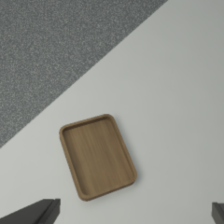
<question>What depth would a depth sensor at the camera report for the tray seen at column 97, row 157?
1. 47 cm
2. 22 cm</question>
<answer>1.</answer>
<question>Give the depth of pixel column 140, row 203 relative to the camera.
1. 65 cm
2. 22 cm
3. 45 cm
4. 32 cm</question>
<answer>3.</answer>
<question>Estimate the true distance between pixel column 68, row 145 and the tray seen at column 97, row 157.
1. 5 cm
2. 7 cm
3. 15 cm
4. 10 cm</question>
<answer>1.</answer>
